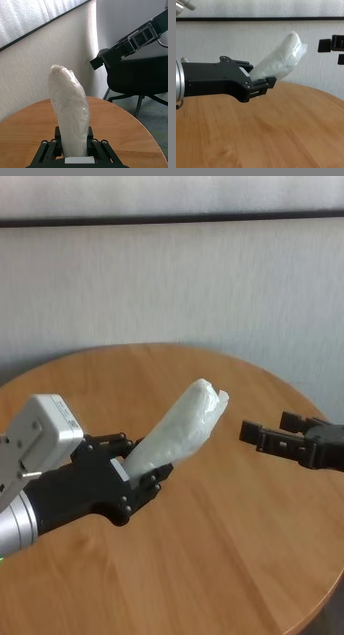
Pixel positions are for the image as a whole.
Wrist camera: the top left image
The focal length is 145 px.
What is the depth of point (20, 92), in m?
0.691
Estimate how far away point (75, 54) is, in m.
1.081
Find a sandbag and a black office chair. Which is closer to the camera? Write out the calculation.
Sandbag: pixel (69, 111), depth ≈ 15.0 cm
Black office chair: pixel (147, 75), depth ≈ 97.8 cm
Depths: 15.0 < 97.8
Closer: sandbag
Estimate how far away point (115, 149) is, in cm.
35.0
